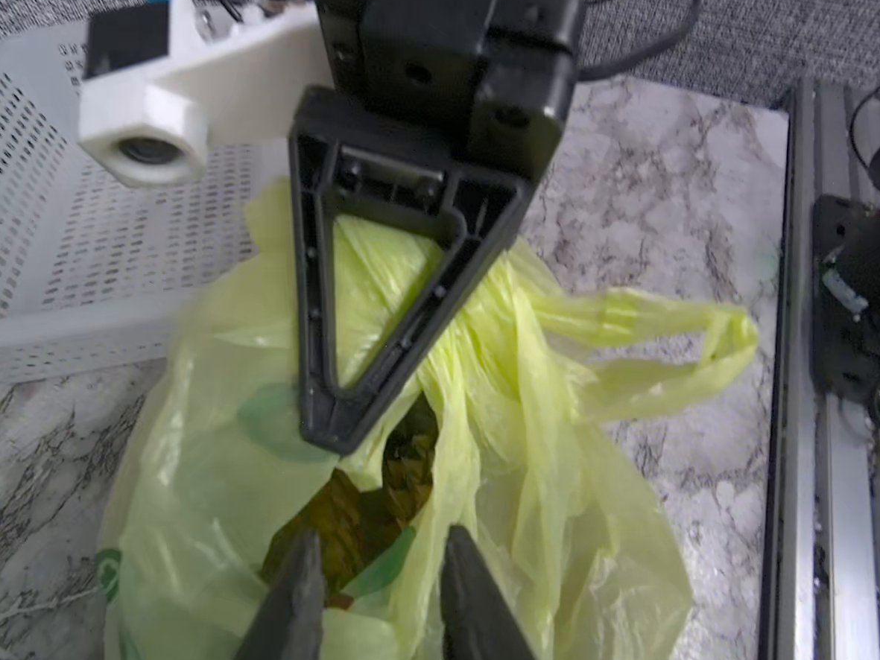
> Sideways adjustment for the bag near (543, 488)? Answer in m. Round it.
Right by 0.05 m.
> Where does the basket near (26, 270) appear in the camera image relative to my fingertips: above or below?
Above.
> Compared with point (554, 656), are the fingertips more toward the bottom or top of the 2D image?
Top.
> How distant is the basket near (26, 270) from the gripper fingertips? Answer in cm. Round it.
Roughly 42 cm.
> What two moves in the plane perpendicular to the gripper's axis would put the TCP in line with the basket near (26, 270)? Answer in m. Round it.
Left by 0.28 m and down by 0.10 m.
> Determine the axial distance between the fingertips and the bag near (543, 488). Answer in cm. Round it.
Roughly 3 cm.
